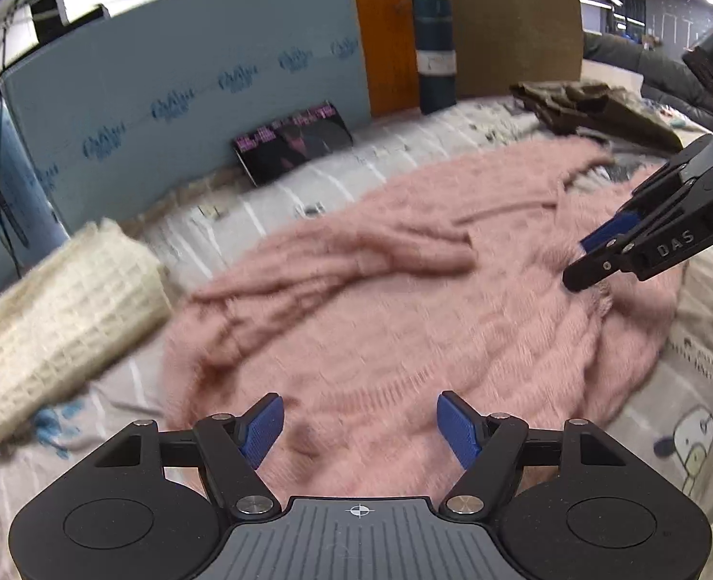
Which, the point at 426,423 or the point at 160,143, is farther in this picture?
the point at 160,143

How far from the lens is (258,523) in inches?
2.06

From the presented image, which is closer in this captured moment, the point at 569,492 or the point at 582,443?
the point at 569,492

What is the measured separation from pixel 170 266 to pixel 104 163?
157mm

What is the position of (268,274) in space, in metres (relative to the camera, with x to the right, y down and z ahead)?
(-0.059, -0.011, 0.236)

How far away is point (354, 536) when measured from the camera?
0.165ft

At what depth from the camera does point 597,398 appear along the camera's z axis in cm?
14.7

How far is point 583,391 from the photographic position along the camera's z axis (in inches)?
5.64

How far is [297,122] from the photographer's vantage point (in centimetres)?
43.8

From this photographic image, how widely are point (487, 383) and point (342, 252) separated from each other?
0.135 m

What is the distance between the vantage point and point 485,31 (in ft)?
1.790

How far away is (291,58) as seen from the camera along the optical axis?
15.58 inches

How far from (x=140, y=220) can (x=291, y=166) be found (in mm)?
198

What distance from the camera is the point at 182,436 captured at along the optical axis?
0.086 m

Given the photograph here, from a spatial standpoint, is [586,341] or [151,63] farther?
[151,63]

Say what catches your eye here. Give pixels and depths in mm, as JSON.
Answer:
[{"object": "dark olive garment", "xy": [596, 108], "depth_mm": 392}, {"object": "dark bottle", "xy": [435, 52], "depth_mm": 473}, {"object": "folded cream sweater", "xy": [67, 302], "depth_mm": 239}, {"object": "patterned bedsheet", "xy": [322, 182], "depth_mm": 373}, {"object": "phone", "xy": [295, 139], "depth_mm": 437}, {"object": "blue partition", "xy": [192, 100], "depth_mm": 342}]

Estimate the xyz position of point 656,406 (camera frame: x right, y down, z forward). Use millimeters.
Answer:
(169, 62, 141)

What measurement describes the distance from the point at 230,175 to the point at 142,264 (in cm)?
20.6
